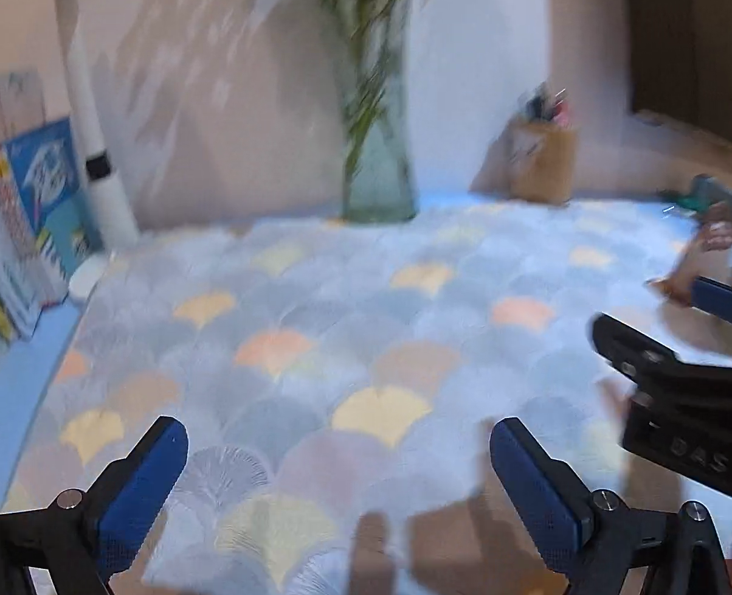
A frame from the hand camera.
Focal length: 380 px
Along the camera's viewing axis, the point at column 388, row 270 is 340 millimetres out.
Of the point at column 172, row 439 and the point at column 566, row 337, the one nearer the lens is the point at column 172, row 439.
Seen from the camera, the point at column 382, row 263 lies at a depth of 351 millimetres.
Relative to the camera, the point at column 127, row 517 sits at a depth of 62 millimetres.
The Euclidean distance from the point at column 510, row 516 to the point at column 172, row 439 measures 160 millimetres.
